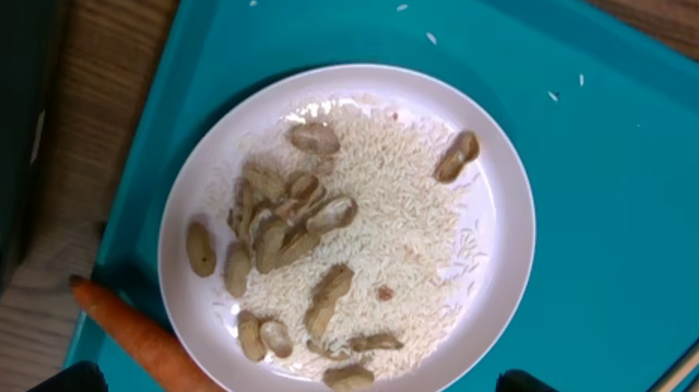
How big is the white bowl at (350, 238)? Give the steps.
Physical span ≈ 18.4 cm
Edges: (212, 377), (481, 108)
Span in the image = √((481 - 212)² + (377 - 108)²) = 380 px
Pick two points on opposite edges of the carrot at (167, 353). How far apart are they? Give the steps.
Physical span ≈ 2.0 cm
Edges: (150, 373), (178, 342)
Span in the image = √((178 - 150)² + (373 - 342)²) = 42 px
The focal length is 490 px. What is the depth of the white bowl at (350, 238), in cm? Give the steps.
Distance from the camera = focal length · physical span / span in the image = 490 · 18.4 / 380 = 23.7 cm
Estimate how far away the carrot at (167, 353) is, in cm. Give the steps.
Distance from the camera = focal length · physical span / span in the image = 490 · 2.0 / 42 = 23.3 cm
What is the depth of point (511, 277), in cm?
25.6
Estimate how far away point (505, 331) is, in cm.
28.6
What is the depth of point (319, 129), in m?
0.228
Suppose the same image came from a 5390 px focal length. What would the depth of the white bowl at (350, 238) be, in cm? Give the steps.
Distance from the camera = focal length · physical span / span in the image = 5390 · 18.4 / 380 = 261.0 cm
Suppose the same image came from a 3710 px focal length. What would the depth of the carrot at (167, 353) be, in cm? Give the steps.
Distance from the camera = focal length · physical span / span in the image = 3710 · 2.0 / 42 = 176.7 cm
